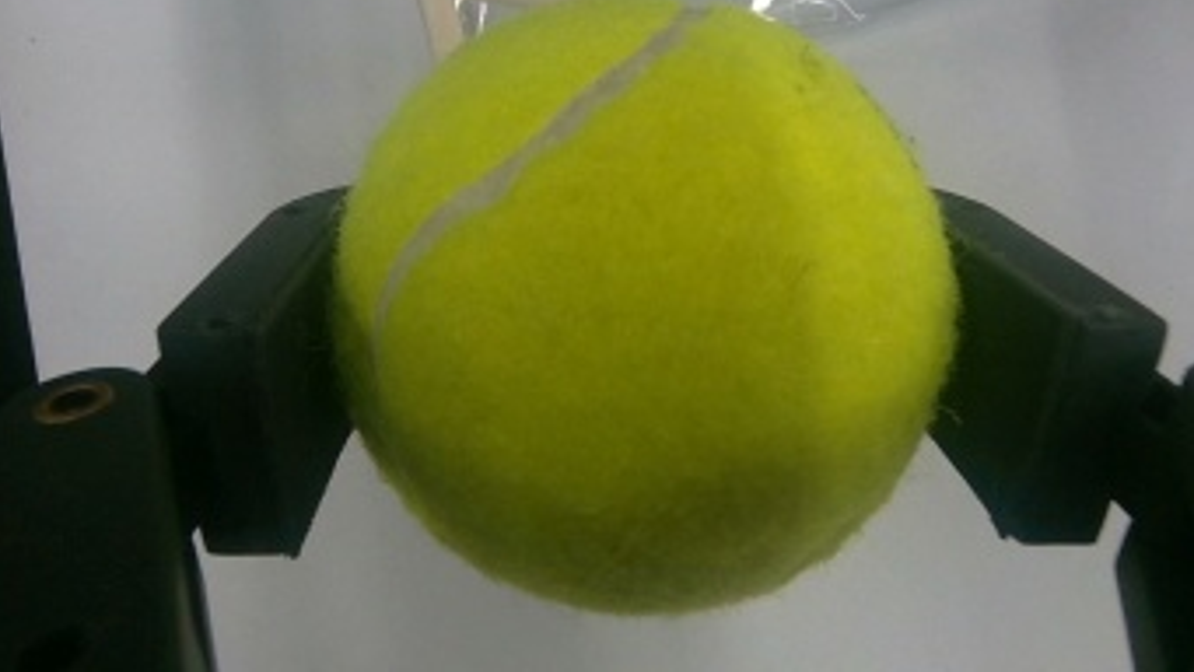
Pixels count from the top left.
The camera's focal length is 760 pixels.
need width of the yellow-green tennis ball
[A] 11.1 centimeters [B] 3.9 centimeters [C] 6.5 centimeters [D] 18.9 centimeters
[C] 6.5 centimeters
Looking at this photo, what's the depth of the yellow-green tennis ball?
[A] 25.0 centimeters [B] 47.9 centimeters [C] 6.9 centimeters [D] 13.1 centimeters
[C] 6.9 centimeters
